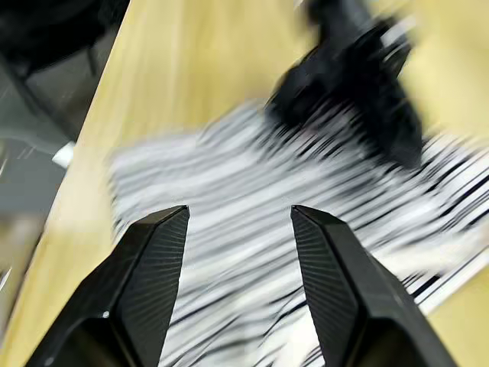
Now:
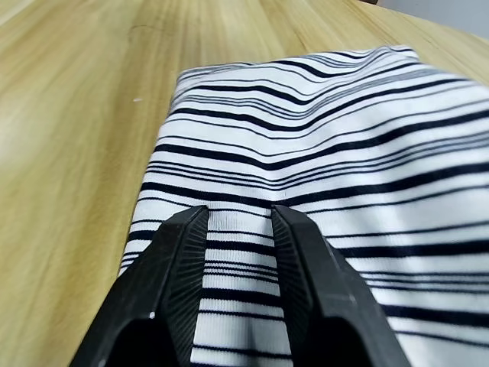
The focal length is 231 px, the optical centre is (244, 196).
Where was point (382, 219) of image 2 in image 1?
moved
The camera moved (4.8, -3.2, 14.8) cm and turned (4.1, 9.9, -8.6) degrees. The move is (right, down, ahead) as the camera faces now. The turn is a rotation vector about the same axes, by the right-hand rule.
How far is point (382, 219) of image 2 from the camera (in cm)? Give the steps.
Same point in image 1: it moved, so can't triangulate
Depth ≈ 9.4 cm
